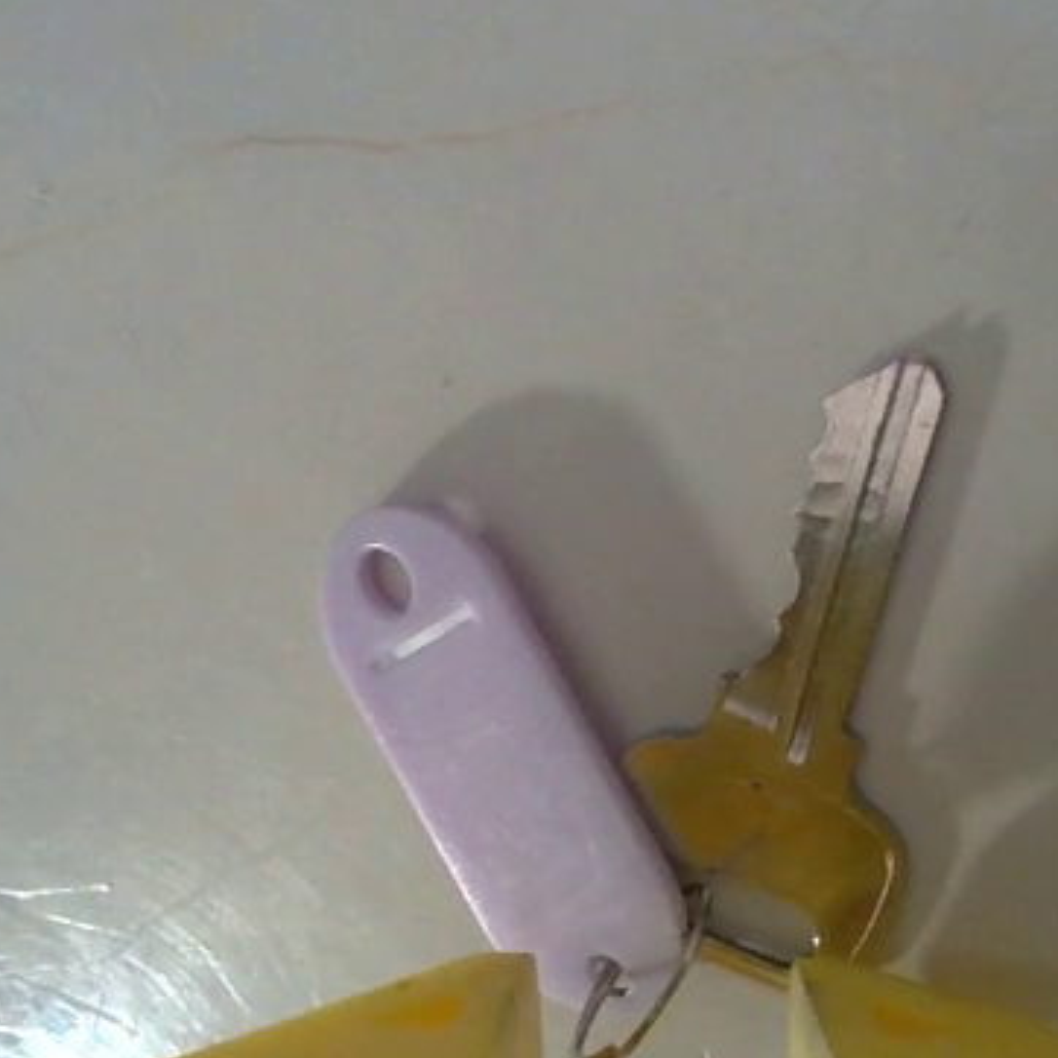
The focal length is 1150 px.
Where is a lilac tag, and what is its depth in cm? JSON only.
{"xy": [495, 761], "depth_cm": 9.8}
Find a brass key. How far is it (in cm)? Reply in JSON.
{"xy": [846, 626], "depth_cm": 8.6}
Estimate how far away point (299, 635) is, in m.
0.11
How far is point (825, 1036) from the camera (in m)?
0.08
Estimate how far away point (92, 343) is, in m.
0.11
